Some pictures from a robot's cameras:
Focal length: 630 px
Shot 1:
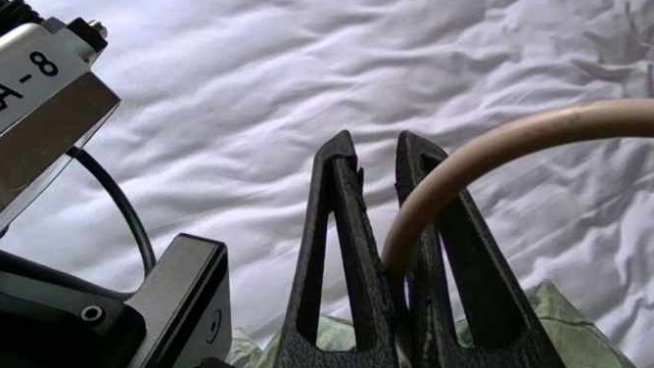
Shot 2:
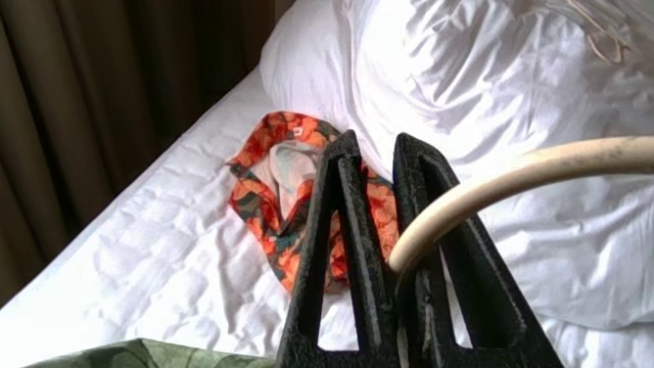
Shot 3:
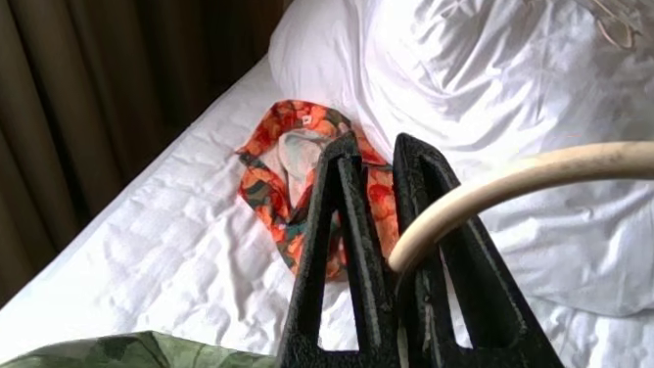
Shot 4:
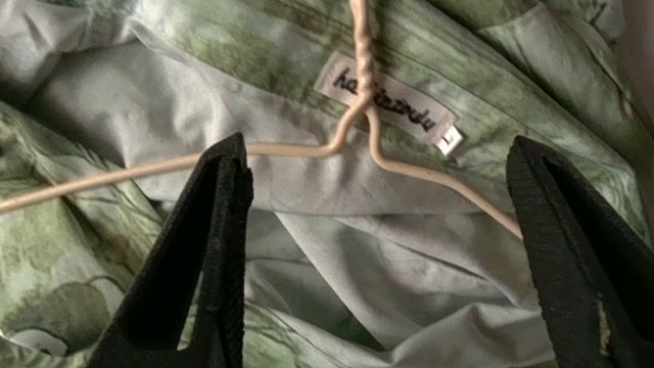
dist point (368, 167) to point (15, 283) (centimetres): 14
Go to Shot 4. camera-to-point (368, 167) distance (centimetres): 23
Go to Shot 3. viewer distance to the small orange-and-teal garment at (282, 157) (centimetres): 115
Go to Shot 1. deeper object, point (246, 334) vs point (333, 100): point (333, 100)
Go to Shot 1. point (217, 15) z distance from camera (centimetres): 66
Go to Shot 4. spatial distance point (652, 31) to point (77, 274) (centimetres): 26
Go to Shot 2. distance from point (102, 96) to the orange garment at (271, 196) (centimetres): 97
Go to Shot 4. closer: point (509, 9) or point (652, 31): point (509, 9)
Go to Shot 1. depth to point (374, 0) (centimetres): 68
